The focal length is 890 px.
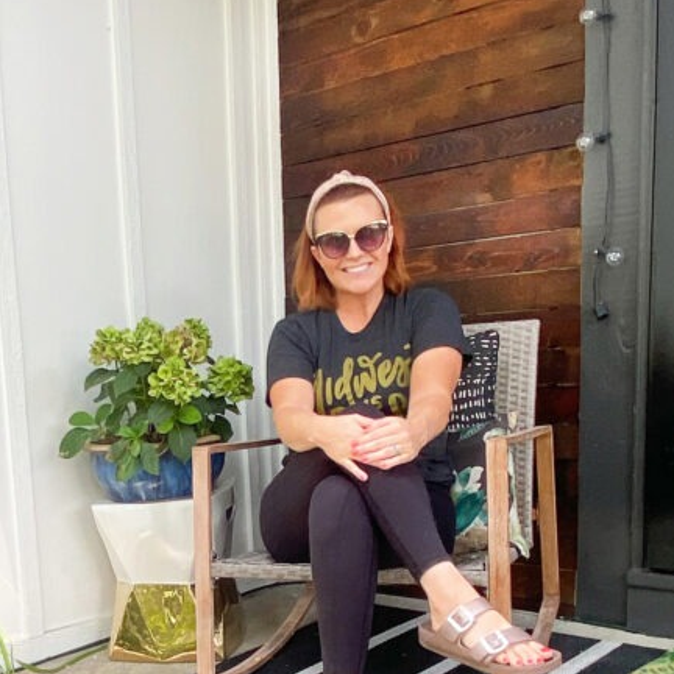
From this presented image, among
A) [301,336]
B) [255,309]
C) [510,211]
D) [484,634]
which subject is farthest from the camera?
[255,309]

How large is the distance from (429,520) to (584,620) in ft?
2.57

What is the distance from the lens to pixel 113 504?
2162 mm

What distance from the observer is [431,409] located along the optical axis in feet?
5.74

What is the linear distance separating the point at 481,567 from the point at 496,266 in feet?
2.55

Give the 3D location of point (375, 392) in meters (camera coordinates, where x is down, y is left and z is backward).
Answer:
(0.11, -0.07, -1.90)

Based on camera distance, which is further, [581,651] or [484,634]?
[581,651]

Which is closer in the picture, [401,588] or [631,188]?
[631,188]

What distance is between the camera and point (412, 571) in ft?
5.49

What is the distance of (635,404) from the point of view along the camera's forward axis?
2.12 m

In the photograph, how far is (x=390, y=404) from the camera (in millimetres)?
1893

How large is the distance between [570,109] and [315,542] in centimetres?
117

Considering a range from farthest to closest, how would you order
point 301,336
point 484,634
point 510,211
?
point 510,211 > point 301,336 > point 484,634

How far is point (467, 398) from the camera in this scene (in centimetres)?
221

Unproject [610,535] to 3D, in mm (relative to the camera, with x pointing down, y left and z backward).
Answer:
(430, -598, -2181)

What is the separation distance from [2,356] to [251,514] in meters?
1.02

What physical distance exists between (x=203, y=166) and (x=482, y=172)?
2.65 feet

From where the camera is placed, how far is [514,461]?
2.04 m

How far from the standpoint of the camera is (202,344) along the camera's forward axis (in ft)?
7.32

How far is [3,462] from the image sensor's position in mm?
2114

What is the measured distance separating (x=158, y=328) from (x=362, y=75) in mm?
948

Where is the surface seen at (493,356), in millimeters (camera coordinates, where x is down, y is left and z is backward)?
(35, -359, -2198)
